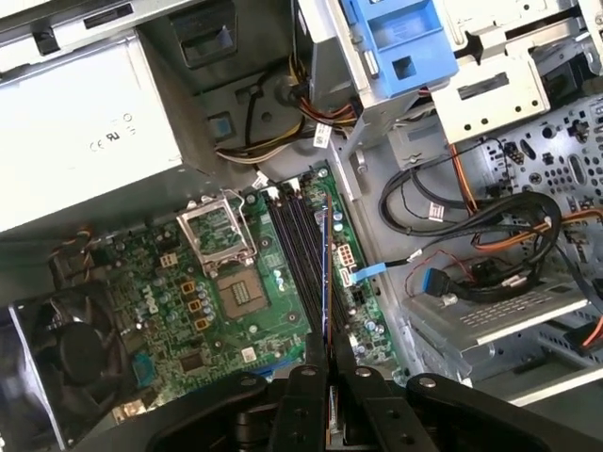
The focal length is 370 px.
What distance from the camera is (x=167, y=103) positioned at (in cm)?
22.1

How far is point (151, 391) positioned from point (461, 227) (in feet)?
1.06

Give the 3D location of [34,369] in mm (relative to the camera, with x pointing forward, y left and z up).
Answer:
(209, 152, -79)

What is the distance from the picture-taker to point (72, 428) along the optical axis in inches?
8.60

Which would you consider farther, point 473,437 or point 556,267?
point 556,267

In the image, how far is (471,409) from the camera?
0.300 ft

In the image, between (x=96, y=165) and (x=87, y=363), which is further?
(x=87, y=363)

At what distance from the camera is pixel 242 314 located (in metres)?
0.35

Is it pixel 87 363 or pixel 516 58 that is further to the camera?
pixel 87 363

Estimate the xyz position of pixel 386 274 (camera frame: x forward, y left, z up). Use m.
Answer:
(0.362, -0.082, -0.043)

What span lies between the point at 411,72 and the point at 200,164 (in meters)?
0.14

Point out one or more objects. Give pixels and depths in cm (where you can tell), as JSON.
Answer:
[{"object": "ram", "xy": [327, 268]}, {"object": "green motherboard", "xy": [161, 283], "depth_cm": 34.5}]

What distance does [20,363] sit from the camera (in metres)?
0.21

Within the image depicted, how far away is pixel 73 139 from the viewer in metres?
0.21

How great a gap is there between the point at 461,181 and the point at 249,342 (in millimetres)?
237

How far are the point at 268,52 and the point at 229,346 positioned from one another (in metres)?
0.27

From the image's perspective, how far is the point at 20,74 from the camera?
20.7 centimetres

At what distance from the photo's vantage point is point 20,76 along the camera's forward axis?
0.21m
